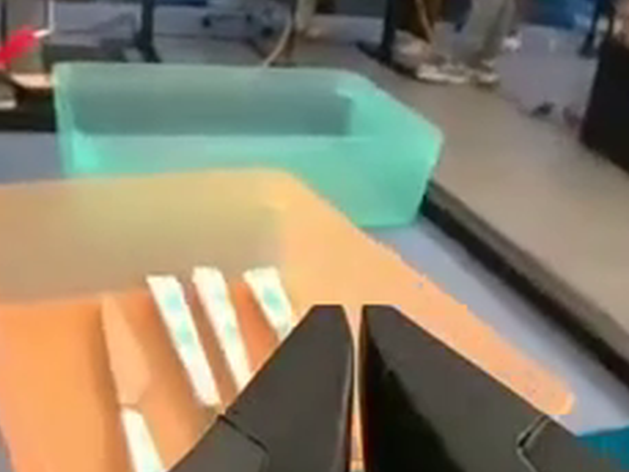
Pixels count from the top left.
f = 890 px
[INFO] the point at (424, 37) depth from viewpoint (centimetres): 458
[INFO] farther from camera (the point at (210, 102) vs the point at (396, 23)): point at (396, 23)
[INFO] camera range to the point at (300, 415) (centimetres): 8
[INFO] distance camera to the point at (141, 204) (centimetres): 48
[INFO] Distance (the point at (39, 369), the point at (141, 204)) (centimetres): 11
[INFO] the point at (39, 369) z distance from camera (centimetres): 41
[INFO] camera-to-point at (92, 423) distance (centimetres): 37
